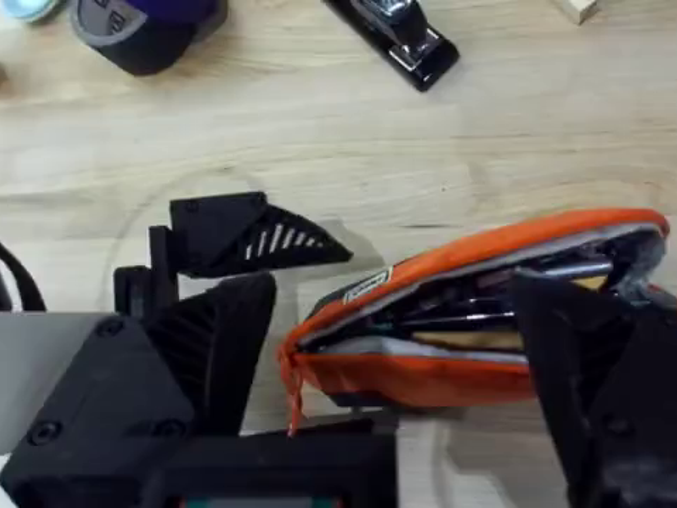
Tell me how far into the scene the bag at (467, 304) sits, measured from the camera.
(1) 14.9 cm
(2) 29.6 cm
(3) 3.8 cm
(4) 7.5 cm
2
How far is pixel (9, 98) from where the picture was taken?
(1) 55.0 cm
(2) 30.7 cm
1
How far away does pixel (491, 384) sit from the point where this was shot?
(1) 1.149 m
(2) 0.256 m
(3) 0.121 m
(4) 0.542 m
2
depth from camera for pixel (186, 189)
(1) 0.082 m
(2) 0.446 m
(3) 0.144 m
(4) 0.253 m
2
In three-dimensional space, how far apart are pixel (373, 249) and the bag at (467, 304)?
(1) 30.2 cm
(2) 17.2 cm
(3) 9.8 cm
3
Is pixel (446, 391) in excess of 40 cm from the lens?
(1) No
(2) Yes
1
